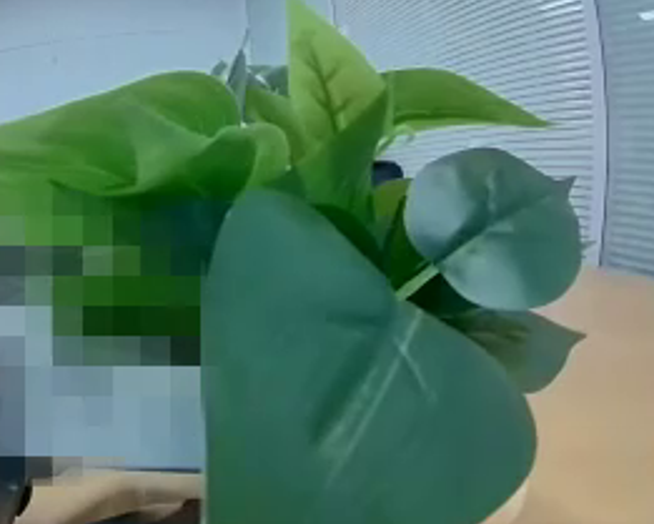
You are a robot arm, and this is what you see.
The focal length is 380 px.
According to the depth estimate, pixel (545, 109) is 92.4 cm from the camera.
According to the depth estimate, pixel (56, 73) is 213.4 cm from the camera.
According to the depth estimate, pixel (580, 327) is 40.0 cm from the camera.
